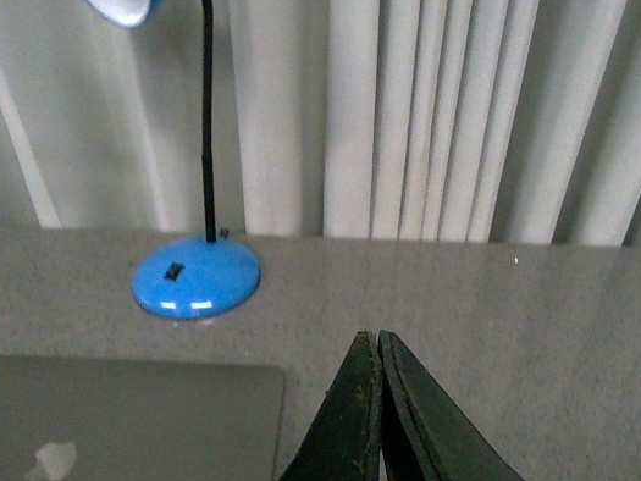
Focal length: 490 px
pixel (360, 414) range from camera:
0.074 meters
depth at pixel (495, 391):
0.415 meters
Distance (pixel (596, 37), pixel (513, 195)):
0.207 meters
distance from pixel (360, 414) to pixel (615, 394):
0.431 meters
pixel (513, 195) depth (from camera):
0.620 meters
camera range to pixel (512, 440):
0.374 meters
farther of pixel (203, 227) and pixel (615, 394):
Pixel (203, 227)
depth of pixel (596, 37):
0.476 meters
